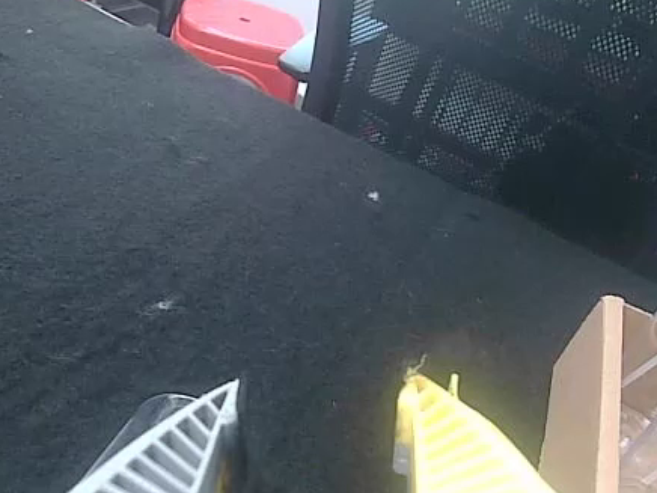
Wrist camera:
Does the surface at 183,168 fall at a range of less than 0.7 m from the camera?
Yes.

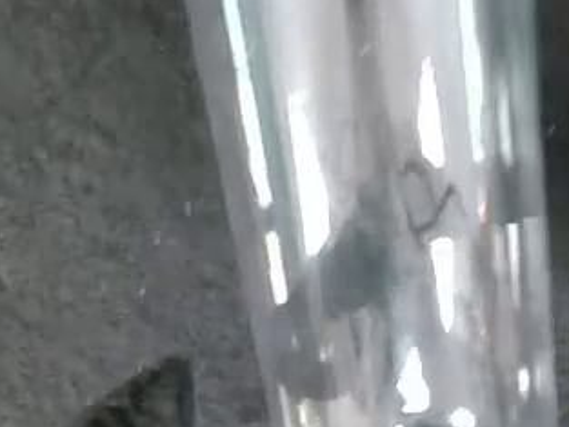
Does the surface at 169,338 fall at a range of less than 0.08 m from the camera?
No.

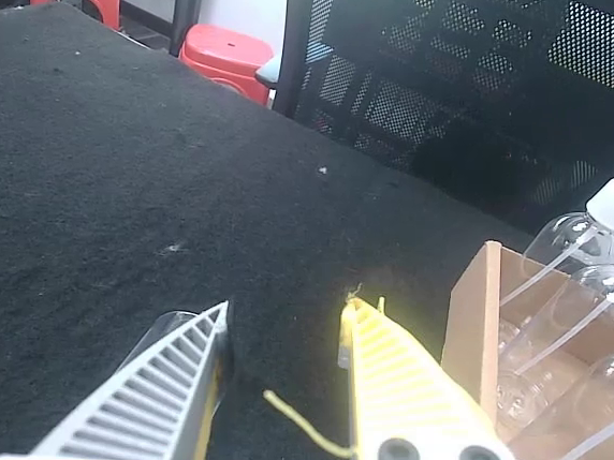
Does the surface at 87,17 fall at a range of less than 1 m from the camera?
Yes.

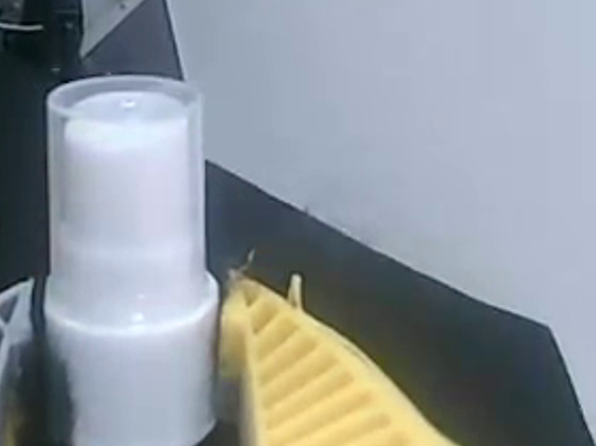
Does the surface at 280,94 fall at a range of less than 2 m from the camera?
Yes.

